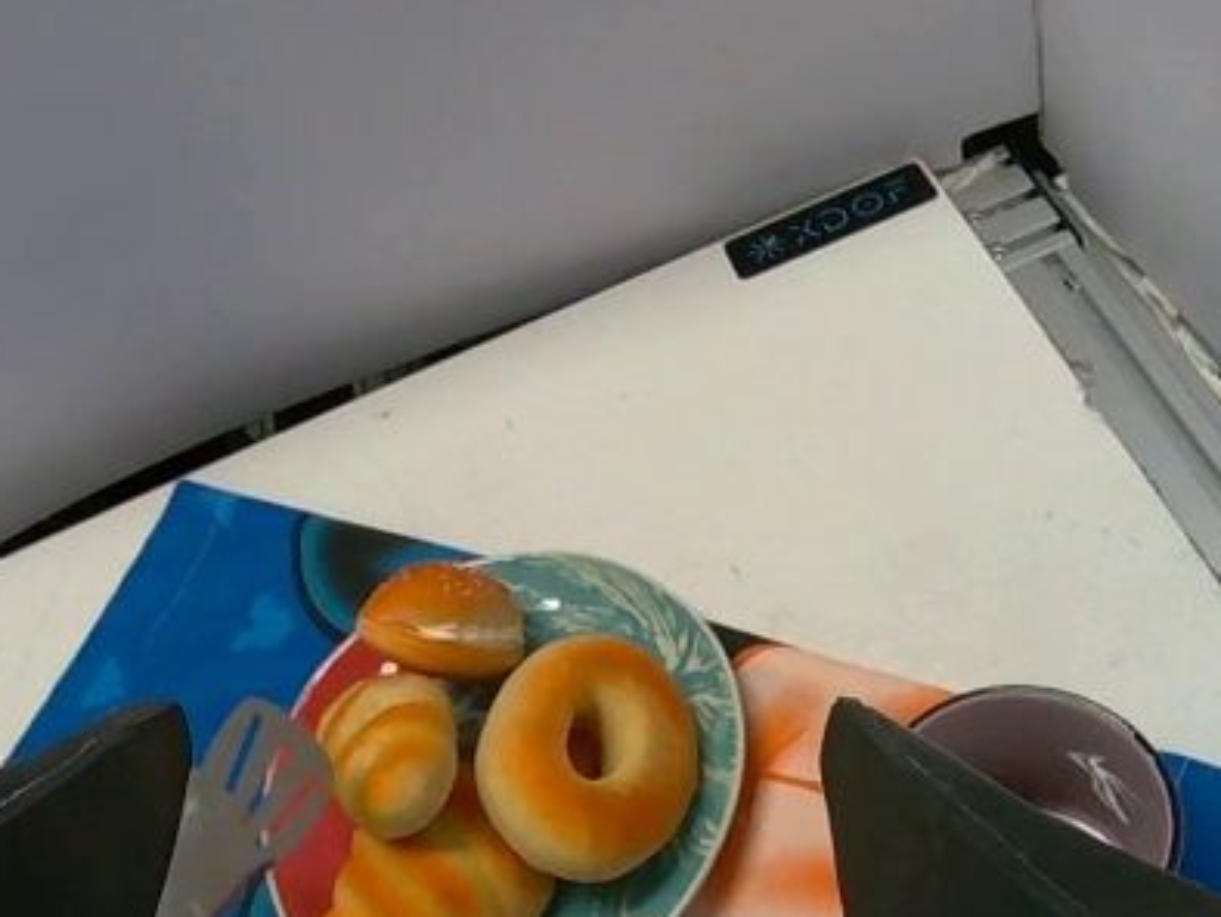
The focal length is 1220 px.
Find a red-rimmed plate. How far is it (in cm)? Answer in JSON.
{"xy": [714, 738], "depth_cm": 48.1}
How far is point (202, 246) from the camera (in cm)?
62.8
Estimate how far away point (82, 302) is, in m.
0.644
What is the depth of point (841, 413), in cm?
57.5
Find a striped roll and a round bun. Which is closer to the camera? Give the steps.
Striped roll: at (392, 754), depth ≈ 44.2 cm
Round bun: at (441, 614), depth ≈ 49.2 cm
Compare the depths: 44.2 < 49.2
Closer: striped roll
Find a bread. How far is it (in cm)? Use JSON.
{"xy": [413, 909], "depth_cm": 44.5}
